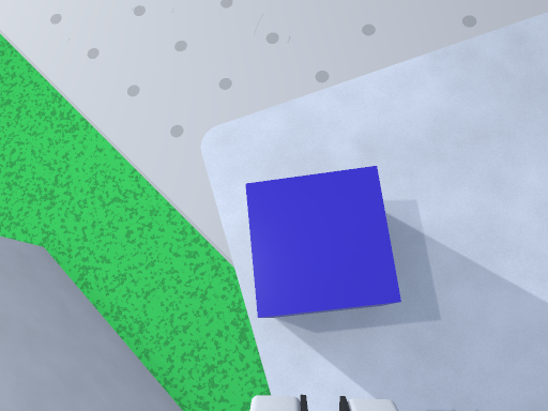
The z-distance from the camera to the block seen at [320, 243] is 0.175 meters.
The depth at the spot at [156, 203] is 1.055 meters.
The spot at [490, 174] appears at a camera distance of 0.231 meters.
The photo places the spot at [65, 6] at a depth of 0.293 meters.
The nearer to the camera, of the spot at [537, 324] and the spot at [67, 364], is the spot at [537, 324].
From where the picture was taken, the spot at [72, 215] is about 1.073 meters away.
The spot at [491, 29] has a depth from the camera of 0.253 meters.
